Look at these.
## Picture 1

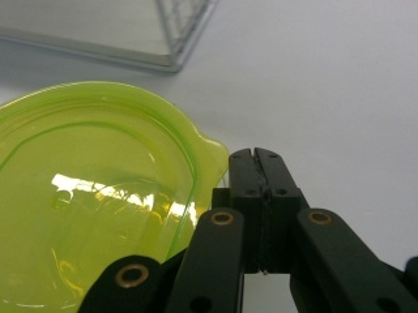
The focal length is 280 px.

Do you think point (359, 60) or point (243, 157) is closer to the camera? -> point (243, 157)
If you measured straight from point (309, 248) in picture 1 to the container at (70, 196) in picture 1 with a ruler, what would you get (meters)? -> 0.145
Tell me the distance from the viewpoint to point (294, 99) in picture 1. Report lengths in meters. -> 0.185
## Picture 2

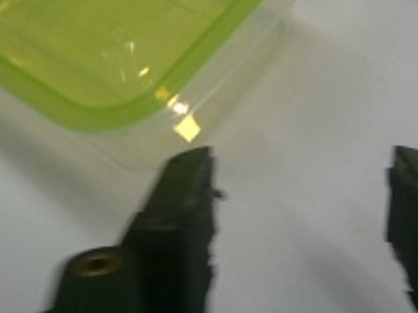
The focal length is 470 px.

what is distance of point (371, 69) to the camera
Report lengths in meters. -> 0.171
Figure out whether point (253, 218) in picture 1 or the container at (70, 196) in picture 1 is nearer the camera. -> point (253, 218) in picture 1
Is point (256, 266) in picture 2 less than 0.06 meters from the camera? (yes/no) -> no
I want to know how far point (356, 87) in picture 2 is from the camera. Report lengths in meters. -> 0.168
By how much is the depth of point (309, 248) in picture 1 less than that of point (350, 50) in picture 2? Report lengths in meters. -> 0.114
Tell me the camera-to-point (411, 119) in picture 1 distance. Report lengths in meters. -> 0.169
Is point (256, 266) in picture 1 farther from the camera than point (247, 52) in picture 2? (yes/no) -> no
